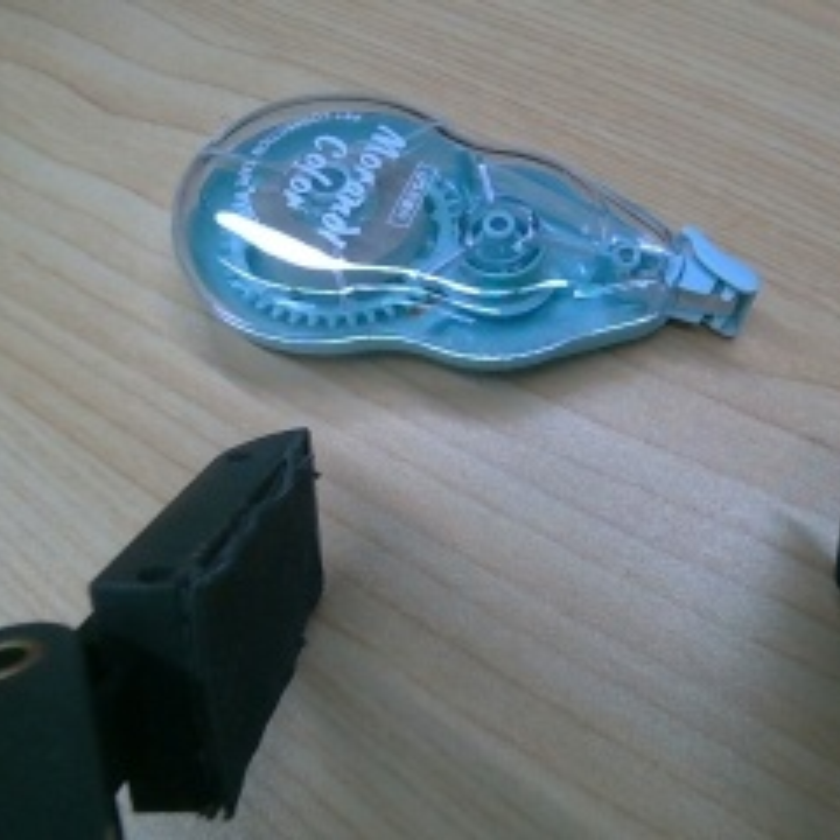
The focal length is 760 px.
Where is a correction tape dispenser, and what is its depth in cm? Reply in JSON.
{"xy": [376, 236], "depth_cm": 11.8}
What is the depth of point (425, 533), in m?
0.108
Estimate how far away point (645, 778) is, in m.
0.092
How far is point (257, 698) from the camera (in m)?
0.070
